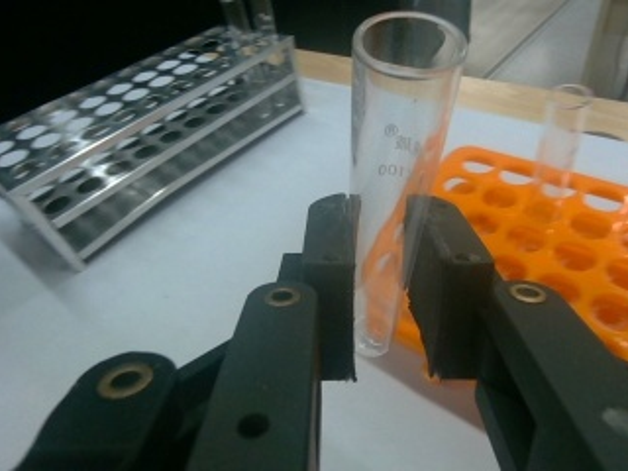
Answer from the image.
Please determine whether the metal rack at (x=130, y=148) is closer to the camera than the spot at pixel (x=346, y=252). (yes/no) No.
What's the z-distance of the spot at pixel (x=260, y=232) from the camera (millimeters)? 306 mm.
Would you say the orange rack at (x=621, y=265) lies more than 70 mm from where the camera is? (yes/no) Yes.
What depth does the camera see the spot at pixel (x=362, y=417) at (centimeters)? 20 cm.
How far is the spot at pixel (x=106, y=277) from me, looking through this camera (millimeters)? 301 mm.
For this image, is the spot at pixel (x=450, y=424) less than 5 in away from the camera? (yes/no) No.
